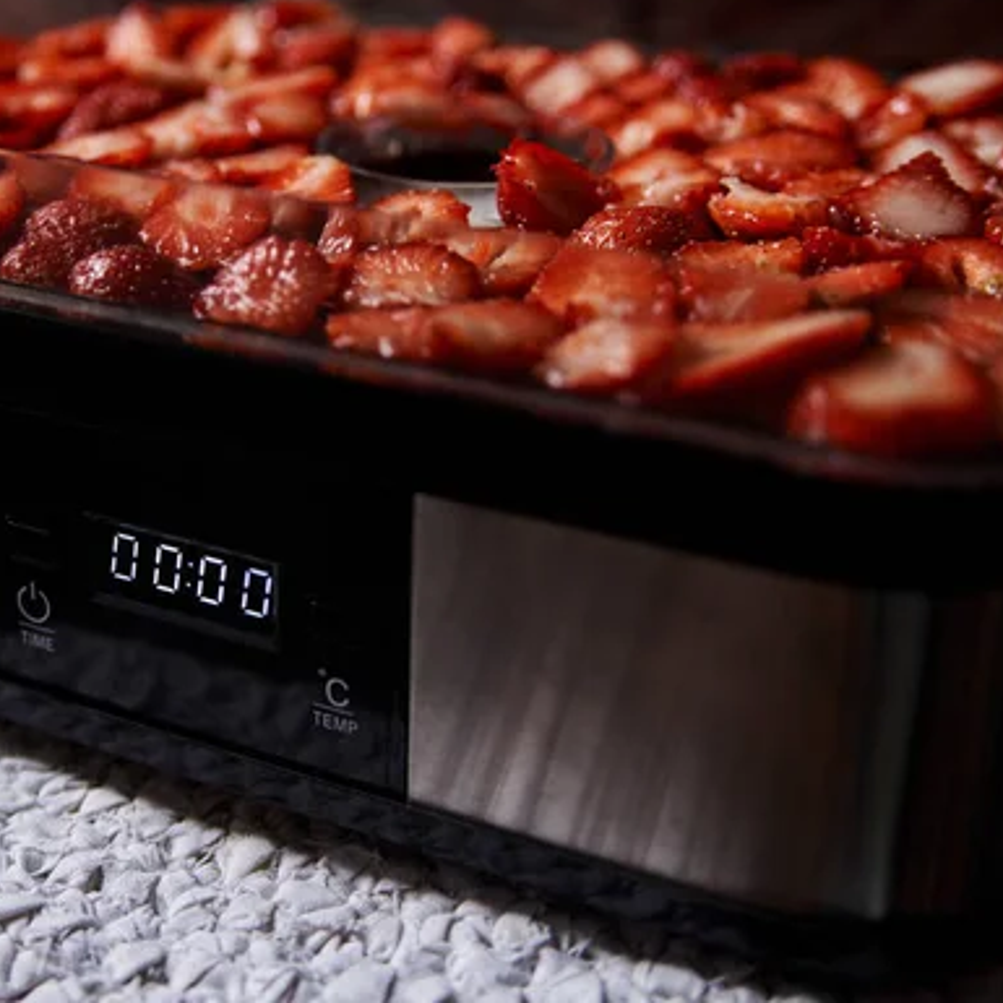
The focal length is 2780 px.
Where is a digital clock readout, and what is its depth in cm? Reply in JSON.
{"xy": [186, 577], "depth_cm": 56.5}
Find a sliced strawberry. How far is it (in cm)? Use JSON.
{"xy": [762, 353], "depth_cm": 48.7}
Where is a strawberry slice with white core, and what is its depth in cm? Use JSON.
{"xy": [897, 405], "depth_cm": 46.9}
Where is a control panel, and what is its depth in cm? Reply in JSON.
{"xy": [196, 590], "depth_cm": 56.4}
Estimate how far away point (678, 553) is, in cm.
49.3
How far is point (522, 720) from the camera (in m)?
0.527
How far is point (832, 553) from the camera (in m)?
0.478
